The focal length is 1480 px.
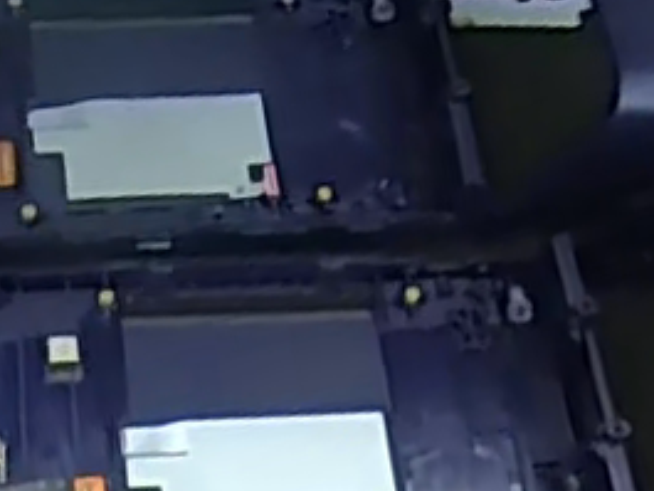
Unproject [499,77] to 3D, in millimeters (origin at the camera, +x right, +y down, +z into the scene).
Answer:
(44, -43, 394)

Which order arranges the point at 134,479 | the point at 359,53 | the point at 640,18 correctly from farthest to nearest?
the point at 359,53 → the point at 640,18 → the point at 134,479

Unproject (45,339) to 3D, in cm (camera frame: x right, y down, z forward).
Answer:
(-6.1, 2.0, 31.8)

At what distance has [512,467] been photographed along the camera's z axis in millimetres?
319

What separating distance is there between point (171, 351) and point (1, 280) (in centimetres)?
4.2

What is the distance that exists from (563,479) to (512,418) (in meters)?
0.02

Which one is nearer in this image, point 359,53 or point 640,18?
point 640,18

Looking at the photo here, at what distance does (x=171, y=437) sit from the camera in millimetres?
312

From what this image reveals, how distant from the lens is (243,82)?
14.52 inches

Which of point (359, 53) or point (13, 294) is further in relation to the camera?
point (359, 53)

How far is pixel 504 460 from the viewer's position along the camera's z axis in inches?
12.60

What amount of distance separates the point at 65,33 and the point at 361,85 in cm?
7.5

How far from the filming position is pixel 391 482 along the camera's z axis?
1.023ft

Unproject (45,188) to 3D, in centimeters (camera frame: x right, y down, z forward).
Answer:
(-6.5, -1.3, 34.1)

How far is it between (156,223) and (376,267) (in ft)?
0.17

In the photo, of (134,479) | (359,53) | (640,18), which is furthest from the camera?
(359,53)

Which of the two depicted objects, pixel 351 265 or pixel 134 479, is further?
pixel 351 265

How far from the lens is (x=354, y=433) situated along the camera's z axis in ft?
1.04

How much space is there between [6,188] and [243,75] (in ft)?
0.23

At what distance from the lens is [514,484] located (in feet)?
1.04

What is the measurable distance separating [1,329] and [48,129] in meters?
0.06

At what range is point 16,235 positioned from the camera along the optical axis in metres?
0.33

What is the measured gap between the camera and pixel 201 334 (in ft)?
1.08
